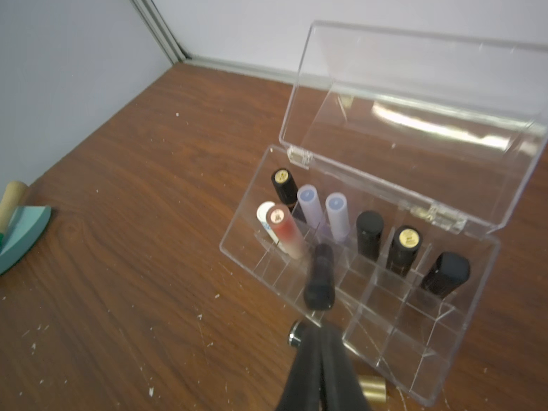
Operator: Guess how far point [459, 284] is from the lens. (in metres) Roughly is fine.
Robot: 0.15
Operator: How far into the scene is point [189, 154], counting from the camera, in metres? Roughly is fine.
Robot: 0.43
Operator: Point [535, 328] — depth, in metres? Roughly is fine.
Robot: 0.16
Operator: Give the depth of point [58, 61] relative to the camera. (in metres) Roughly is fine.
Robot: 0.50
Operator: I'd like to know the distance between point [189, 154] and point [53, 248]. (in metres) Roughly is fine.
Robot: 0.23
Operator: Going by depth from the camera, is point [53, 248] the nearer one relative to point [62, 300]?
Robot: No
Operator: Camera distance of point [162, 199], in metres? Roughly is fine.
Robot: 0.39
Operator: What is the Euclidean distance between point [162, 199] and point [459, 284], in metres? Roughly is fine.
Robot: 0.39
